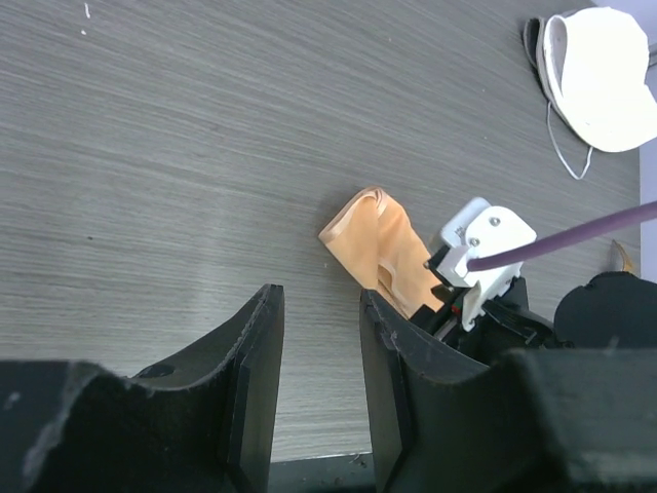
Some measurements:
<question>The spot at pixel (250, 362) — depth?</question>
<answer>8.4 cm.</answer>
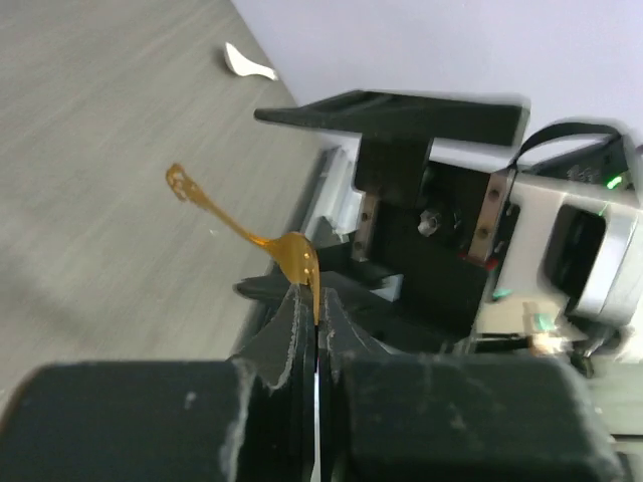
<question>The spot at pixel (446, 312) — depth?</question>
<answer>21.6 cm.</answer>
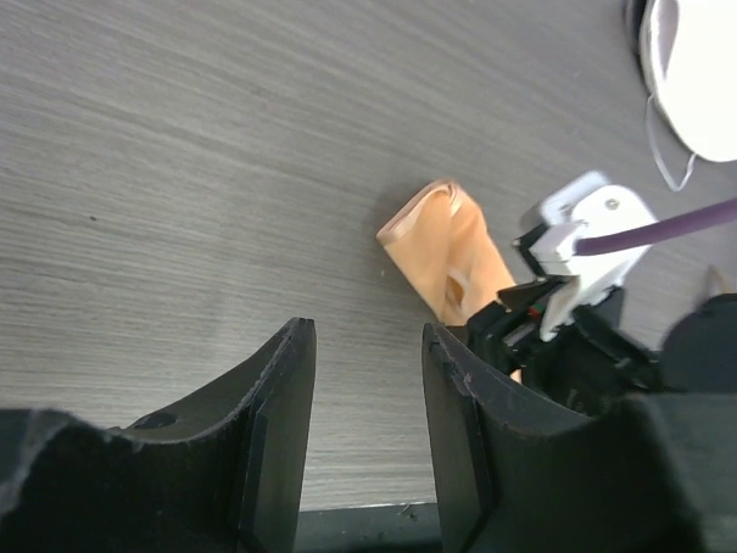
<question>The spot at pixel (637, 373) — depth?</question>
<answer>23.2 cm.</answer>
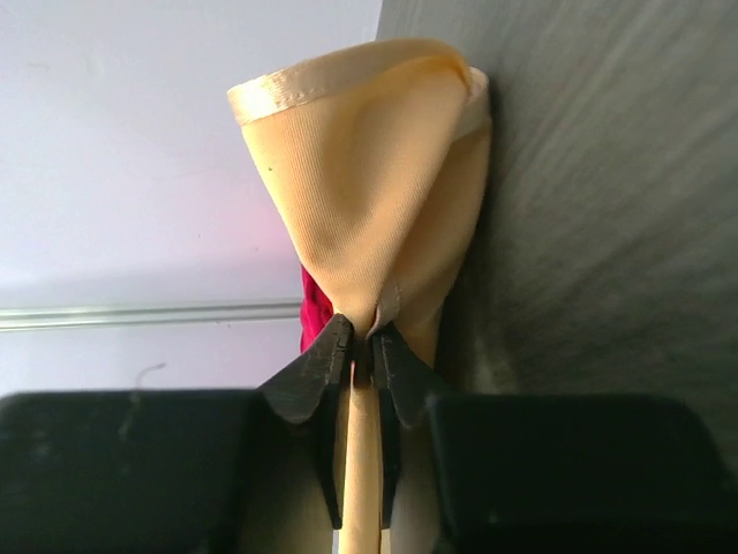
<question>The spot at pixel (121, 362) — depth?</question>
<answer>72.8 cm.</answer>
